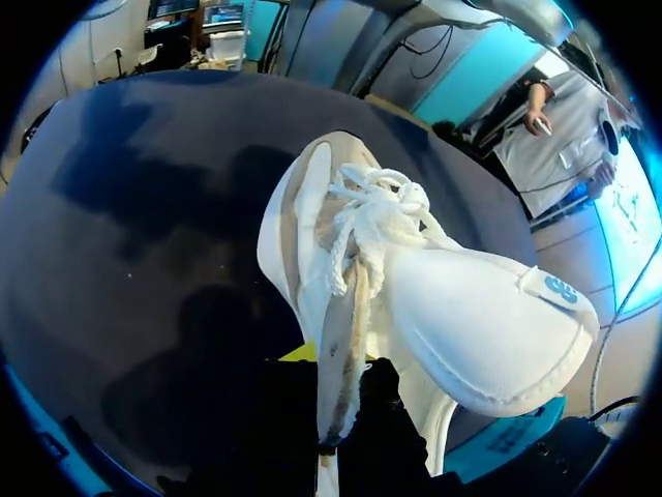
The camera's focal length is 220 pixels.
Question: How far apart are the point at 335,104 and the point at 386,127 in real space, point to point?
A. 16 mm B. 105 mm C. 56 mm D. 30 mm
Answer: B. 105 mm

Question: How far does the point at 250,252 sit from the point at 452,171?
A. 432 mm B. 216 mm C. 863 mm
Answer: A. 432 mm

Question: Find the depth of the point at 452,171.
A. 799 mm B. 396 mm C. 3258 mm D. 1613 mm
Answer: B. 396 mm

Question: Estimate the distance that separates the point at 185,239 and the point at 172,266.
A. 30 mm B. 64 mm
Answer: A. 30 mm

Question: How far into the scene is the point at 335,104, counting from the camera?
A. 328 mm B. 516 mm C. 813 mm
Answer: A. 328 mm

Question: What depth would a depth sensor at the camera report for the point at 185,239?
A. 779 mm B. 182 mm C. 376 mm D. 88 mm
Answer: B. 182 mm

Question: Which is farther from the spot the photo was taken from, the point at 172,266 or the point at 386,127?
A. the point at 172,266 B. the point at 386,127
Answer: B. the point at 386,127

